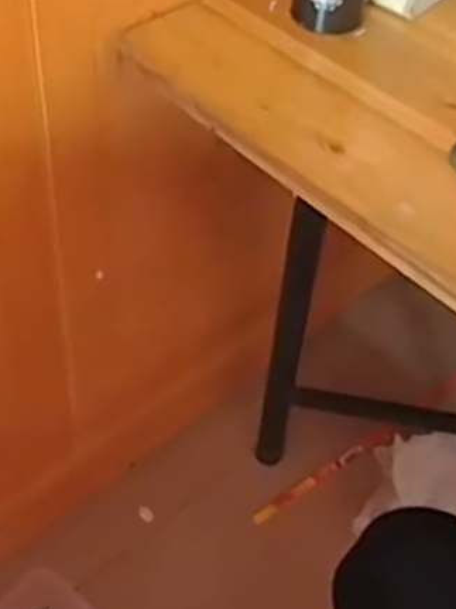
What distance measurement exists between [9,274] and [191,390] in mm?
507

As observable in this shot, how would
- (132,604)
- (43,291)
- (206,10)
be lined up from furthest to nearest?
(132,604), (43,291), (206,10)

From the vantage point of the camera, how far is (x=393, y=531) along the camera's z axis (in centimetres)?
68.5

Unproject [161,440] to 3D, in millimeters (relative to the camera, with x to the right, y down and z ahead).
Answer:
(-98, 198, 1283)

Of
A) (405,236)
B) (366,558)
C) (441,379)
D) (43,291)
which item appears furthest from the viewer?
(441,379)

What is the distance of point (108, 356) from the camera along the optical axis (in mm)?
1056

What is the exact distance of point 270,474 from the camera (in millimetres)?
1325

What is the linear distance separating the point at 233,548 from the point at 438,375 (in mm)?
458

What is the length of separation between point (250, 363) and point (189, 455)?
0.16 m

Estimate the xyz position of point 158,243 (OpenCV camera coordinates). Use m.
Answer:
(-0.078, -0.069, 0.972)

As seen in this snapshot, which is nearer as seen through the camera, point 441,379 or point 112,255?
point 112,255

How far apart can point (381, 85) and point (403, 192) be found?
0.13 meters

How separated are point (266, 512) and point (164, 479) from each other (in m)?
0.15

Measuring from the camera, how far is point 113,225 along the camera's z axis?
894 mm

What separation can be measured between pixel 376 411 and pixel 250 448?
0.20 m

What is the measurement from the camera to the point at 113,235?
2.970 ft

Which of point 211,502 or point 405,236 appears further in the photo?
point 211,502

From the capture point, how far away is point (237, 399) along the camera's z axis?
1.30 metres

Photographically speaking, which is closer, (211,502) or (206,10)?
(206,10)

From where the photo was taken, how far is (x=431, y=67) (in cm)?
70.5

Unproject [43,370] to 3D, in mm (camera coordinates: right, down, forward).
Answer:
(-207, 74, 965)

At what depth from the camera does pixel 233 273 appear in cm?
115.1

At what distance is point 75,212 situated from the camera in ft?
2.75
